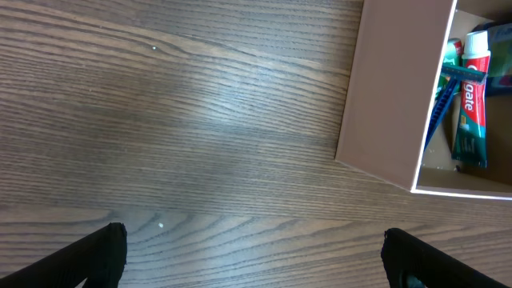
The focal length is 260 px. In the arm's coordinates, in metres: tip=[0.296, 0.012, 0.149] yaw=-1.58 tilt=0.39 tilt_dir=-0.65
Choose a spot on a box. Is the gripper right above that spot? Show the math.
Box: pixel (408, 27)
Going straight down, the gripper lands at: (215, 156)
Offset right in the picture ≈ 0.142 m
Offset up in the picture ≈ 0.110 m
Picture right, in the arm's axes = (cos(yaw), sin(yaw)) = (cos(-1.58), sin(-1.58)) = (-0.009, -1.000)
Picture up, in the arm's axes = (-sin(yaw), cos(yaw)) = (1.000, -0.009)
Move = offset right · picture right + offset up · picture up = 0.142 · (-0.009, -1.000) + 0.110 · (1.000, -0.009) = (0.109, -0.143) m
Target = tip + move = (0.296, 0.012) + (0.109, -0.143) = (0.405, -0.131) m
Distance to move = √(0.109² + (-0.143)²) = 0.180 m
Lined up (within 0.02 m)? 0.180 ≥ 0.02, so no
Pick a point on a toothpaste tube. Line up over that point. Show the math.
Toothpaste tube: pixel (470, 152)
Going straight down, the gripper lands at: (215, 156)
Offset right in the picture ≈ 0.283 m
Offset up in the picture ≈ 0.001 m
Picture right, in the arm's axes = (cos(yaw), sin(yaw)) = (cos(-1.58), sin(-1.58)) = (-0.009, -1.000)
Picture up, in the arm's axes = (-sin(yaw), cos(yaw)) = (1.000, -0.009)
Move = offset right · picture right + offset up · picture up = 0.283 · (-0.009, -1.000) + 0.001 · (1.000, -0.009) = (-0.002, -0.283) m
Target = tip + move = (0.296, 0.012) + (-0.002, -0.283) = (0.294, -0.271) m
Distance to move = √((-0.002)² + (-0.283)²) = 0.283 m
Lined up before moving (within 0.02 m)? 0.283 ≥ 0.02, so no
